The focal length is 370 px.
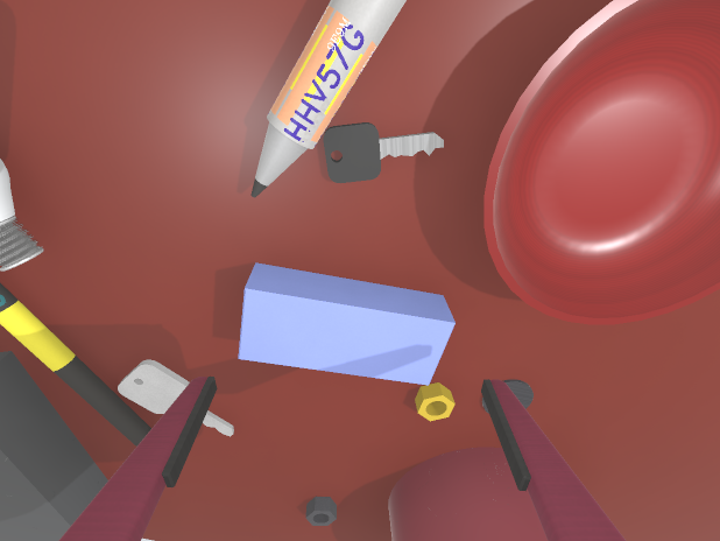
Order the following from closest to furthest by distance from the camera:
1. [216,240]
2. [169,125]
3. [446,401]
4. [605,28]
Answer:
[605,28], [169,125], [216,240], [446,401]

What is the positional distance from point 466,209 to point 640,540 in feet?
0.978

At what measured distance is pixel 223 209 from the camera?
135 millimetres

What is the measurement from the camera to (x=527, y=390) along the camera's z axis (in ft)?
0.607

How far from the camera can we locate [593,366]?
0.598 feet

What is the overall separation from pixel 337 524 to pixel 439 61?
0.265 meters

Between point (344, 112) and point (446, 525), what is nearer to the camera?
point (344, 112)

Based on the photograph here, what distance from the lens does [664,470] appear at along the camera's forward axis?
22.7 cm

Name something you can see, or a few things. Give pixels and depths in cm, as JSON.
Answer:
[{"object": "block", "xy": [343, 325], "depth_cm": 13.8}, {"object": "marker", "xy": [324, 76], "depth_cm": 10.1}, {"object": "key", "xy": [369, 149], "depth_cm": 12.4}, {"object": "nut", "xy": [436, 407], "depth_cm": 18.6}, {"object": "bowl", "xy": [619, 164], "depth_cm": 13.0}, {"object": "pen", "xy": [60, 358], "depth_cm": 15.5}]

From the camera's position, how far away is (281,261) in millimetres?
147

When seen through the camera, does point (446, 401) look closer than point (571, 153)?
No

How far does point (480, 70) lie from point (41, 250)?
15.9 cm

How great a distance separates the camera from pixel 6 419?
6.14 inches

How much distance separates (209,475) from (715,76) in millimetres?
281

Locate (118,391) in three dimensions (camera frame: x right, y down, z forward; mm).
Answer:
(-116, 58, 176)

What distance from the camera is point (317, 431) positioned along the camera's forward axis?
0.645ft

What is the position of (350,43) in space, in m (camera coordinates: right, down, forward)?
(-0.003, -0.060, 0.098)

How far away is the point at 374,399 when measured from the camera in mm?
186
